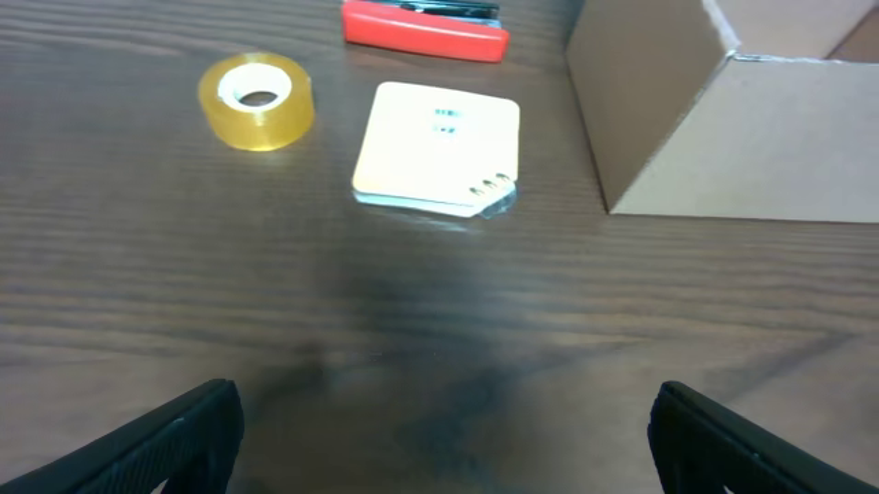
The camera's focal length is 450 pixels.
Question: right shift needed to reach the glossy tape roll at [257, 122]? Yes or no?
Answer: No

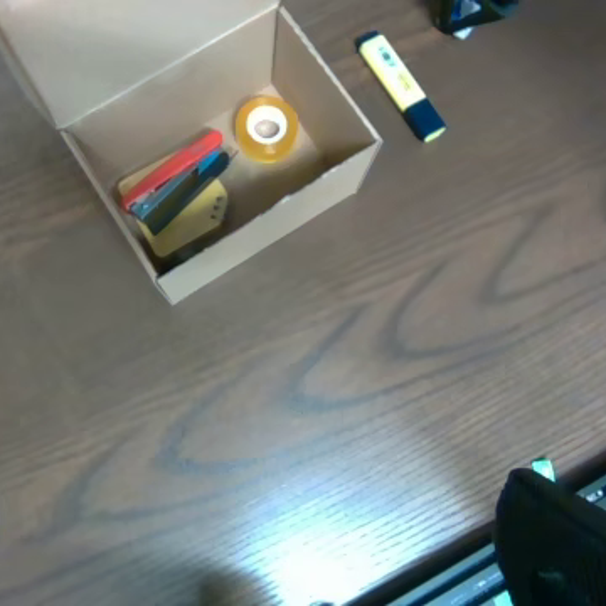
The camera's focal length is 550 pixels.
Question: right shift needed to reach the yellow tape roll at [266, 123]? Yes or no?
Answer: Yes

